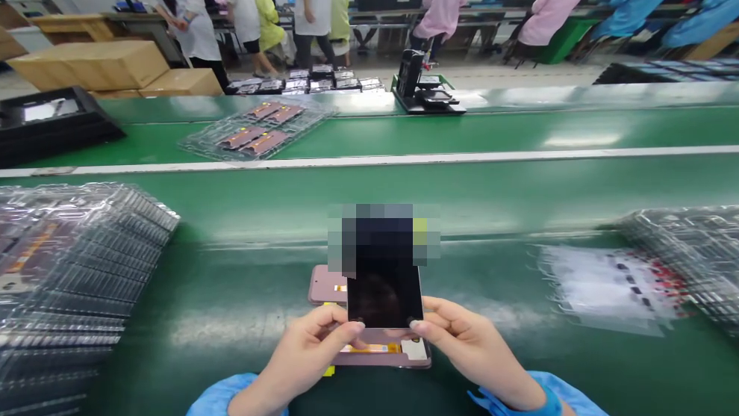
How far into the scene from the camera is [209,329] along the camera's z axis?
29.3cm

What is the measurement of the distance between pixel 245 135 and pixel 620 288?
0.929 metres

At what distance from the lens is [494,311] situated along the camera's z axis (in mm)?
360

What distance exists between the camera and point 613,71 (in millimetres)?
2156

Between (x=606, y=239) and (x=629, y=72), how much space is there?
2.656 meters

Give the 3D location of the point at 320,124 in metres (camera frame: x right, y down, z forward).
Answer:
(-0.166, -0.359, 0.779)

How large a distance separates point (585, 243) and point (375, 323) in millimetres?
459

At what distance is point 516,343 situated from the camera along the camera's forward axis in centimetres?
33.2

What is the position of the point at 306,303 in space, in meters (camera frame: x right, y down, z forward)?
(-0.096, 0.192, 0.336)

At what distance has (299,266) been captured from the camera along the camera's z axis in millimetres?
372

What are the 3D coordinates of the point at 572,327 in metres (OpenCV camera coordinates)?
(0.283, 0.226, 0.353)

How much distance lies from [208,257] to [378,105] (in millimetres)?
850

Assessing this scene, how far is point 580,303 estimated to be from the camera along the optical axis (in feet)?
1.261

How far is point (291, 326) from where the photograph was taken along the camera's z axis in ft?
0.711

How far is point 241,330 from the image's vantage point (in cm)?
29.7

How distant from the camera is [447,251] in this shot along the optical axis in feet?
1.428

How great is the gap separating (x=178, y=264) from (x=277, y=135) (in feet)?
1.764
